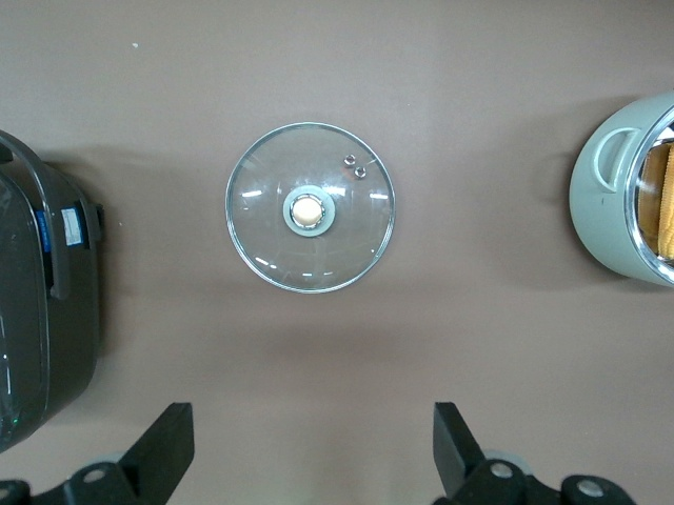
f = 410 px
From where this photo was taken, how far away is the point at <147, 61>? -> about 55.0 centimeters
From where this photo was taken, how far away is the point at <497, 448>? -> about 64.1 centimeters
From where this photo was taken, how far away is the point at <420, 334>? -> about 61.1 centimeters
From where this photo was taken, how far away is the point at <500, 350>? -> about 61.5 centimeters
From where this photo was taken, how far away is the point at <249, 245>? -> about 59.1 centimeters
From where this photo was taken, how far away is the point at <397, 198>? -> about 58.0 centimeters
